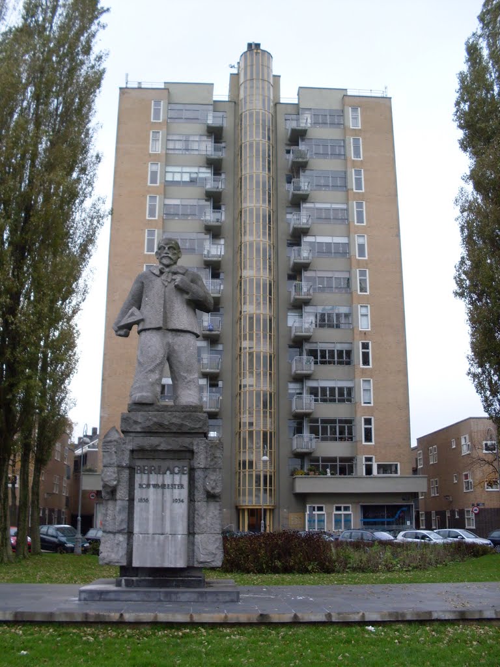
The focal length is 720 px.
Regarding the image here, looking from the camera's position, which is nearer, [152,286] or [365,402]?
[152,286]

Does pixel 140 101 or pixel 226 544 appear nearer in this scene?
pixel 226 544

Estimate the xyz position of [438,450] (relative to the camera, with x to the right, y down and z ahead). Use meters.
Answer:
(16.21, 10.05, 61.94)

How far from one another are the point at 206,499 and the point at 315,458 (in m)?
39.7

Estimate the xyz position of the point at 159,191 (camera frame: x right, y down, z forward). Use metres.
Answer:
(-6.96, -10.97, 55.56)

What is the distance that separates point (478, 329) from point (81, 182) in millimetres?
15041

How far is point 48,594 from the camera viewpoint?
12289 mm

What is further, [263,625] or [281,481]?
[281,481]

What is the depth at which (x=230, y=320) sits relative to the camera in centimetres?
5384

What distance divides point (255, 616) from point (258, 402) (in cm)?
4073

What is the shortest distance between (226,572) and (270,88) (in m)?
44.1

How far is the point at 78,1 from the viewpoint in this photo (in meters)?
26.2

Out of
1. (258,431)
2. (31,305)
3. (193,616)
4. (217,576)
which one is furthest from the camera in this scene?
(258,431)

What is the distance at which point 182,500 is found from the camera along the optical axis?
1164 centimetres

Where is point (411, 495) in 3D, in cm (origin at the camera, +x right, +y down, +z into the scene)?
(1134, 1134, 5047)

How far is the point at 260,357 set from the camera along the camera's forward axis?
5112 centimetres

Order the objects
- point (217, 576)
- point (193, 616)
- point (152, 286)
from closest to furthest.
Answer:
point (193, 616) → point (152, 286) → point (217, 576)

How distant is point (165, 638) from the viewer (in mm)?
8820

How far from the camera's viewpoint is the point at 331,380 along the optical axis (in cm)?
5212

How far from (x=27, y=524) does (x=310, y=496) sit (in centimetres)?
2553

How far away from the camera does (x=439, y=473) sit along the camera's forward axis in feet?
201

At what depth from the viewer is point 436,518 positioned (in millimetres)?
60969

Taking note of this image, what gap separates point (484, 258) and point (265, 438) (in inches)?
1103
